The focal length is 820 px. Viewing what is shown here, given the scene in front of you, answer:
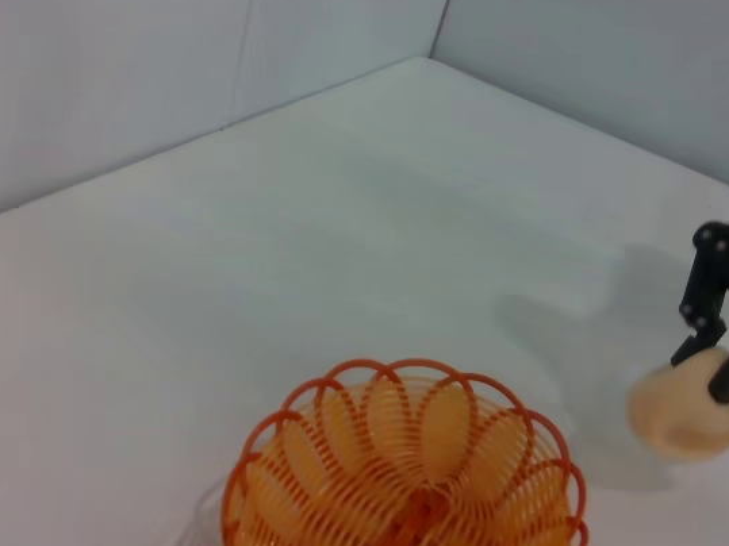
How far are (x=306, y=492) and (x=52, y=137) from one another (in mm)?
282

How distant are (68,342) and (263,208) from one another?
0.645 feet

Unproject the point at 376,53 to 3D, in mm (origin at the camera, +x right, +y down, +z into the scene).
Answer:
(12, -225, 844)

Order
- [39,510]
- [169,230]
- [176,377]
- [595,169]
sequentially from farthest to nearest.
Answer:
[595,169] > [169,230] > [176,377] > [39,510]

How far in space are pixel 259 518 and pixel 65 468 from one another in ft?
0.308

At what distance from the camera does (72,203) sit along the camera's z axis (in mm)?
520

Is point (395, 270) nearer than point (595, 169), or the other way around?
point (395, 270)

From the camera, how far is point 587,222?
70.5 centimetres

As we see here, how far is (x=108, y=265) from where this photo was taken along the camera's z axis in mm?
479

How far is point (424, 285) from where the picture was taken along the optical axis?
1.815 ft

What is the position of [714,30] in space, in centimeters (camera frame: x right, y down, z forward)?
(34.7, -24.1, 83.0)

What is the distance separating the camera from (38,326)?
0.422m

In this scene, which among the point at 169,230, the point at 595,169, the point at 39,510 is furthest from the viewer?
the point at 595,169

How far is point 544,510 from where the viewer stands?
14.16 inches

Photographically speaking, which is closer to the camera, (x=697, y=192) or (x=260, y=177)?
(x=260, y=177)

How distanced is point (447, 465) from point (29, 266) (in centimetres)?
25.4

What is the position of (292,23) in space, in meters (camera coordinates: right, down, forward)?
(-0.058, -0.203, 0.672)

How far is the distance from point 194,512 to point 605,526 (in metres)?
0.203

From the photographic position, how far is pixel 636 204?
764 mm

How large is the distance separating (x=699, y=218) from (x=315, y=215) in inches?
15.57

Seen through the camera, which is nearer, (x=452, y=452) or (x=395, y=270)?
(x=452, y=452)

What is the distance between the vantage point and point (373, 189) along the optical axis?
2.126 feet

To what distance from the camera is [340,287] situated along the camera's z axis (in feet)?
1.722
